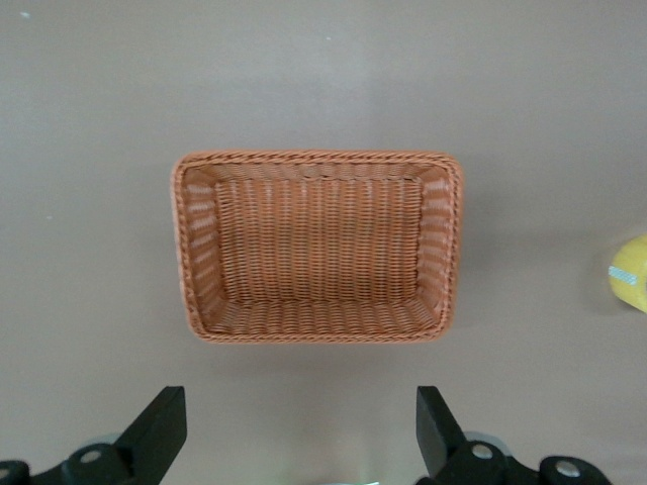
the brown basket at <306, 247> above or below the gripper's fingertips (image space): above
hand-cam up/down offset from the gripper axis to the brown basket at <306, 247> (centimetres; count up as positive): +3.0
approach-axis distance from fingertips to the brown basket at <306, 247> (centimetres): 37.1
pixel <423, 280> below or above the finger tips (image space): above
